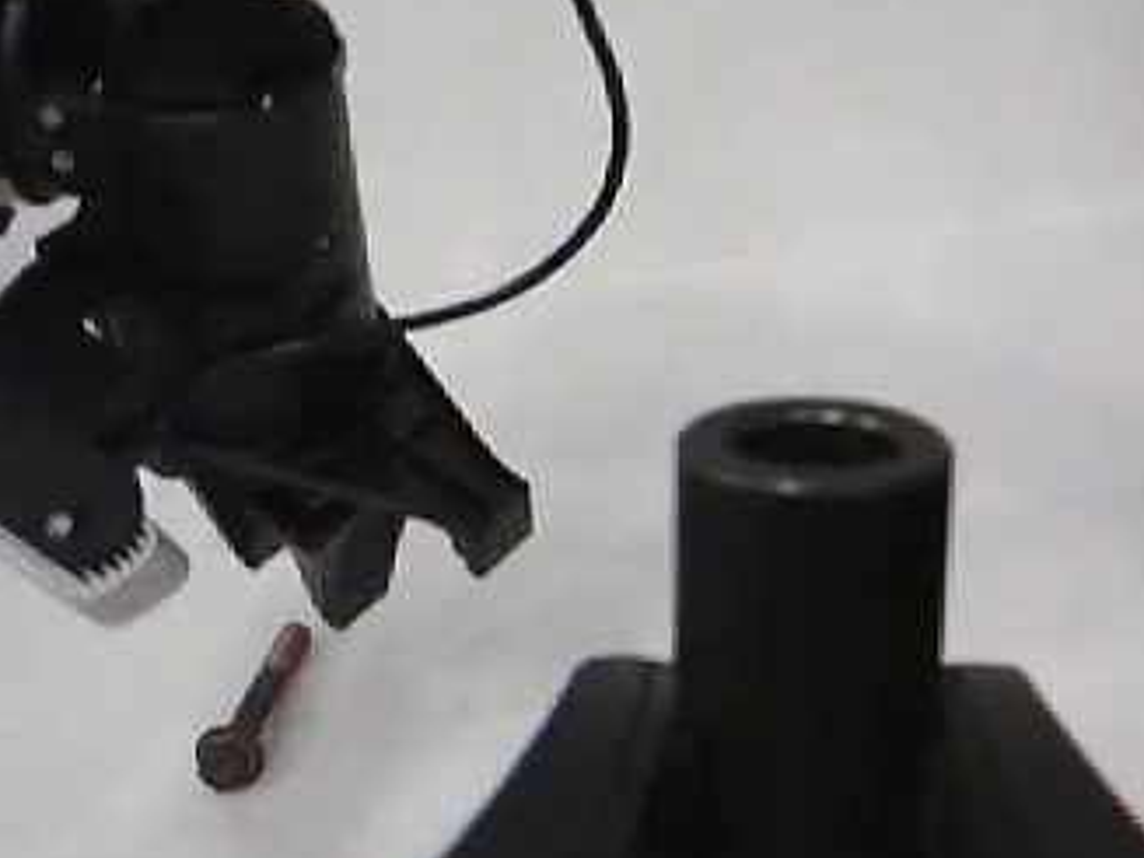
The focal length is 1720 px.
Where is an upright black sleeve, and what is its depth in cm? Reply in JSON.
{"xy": [813, 558], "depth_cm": 10.2}
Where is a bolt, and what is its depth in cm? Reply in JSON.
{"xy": [257, 709], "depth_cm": 52.2}
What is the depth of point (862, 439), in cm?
11.3
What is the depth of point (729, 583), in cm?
10.4
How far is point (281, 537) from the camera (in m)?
0.419
